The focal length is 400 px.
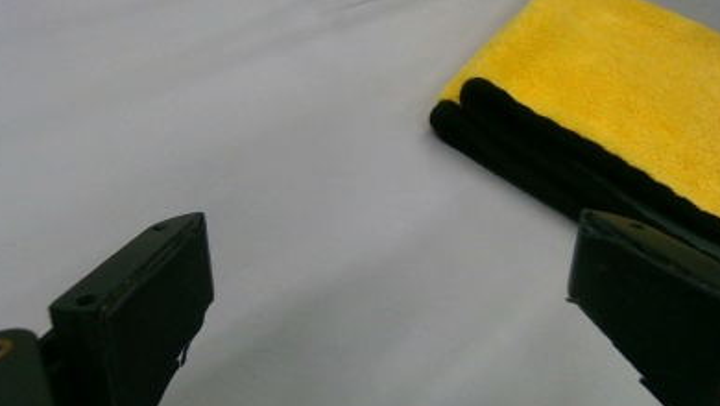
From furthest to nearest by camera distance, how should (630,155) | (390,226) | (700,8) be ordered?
(700,8) > (630,155) > (390,226)

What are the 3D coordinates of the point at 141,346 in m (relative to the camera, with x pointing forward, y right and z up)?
(0.065, -0.036, -0.024)

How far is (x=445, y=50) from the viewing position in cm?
21.3

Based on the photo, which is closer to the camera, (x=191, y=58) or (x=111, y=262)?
(x=111, y=262)

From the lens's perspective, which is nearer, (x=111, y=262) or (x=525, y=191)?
(x=111, y=262)

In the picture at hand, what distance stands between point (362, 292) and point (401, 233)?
0.03 metres

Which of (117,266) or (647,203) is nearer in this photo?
(117,266)

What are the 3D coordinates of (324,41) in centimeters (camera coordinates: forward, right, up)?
(20.8, -1.9, 8.4)

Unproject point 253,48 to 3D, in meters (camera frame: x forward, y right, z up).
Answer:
(0.200, -0.053, 0.077)

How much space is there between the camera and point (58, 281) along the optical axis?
0.13 meters

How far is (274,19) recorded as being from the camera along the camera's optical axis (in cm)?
21.4

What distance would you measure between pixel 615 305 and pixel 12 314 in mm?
167

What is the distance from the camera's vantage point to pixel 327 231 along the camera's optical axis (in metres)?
0.15

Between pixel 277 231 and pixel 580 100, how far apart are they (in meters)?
0.16

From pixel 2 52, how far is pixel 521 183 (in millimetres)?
243

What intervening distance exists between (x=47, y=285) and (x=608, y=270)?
0.527ft

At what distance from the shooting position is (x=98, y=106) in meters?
0.17

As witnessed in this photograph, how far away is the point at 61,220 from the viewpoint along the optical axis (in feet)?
0.46

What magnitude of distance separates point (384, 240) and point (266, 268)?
0.144 ft

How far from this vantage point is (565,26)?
0.23 m

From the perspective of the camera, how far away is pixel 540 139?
0.596 feet

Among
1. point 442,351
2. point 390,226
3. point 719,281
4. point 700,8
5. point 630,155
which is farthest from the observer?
point 700,8

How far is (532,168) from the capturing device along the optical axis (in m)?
0.17
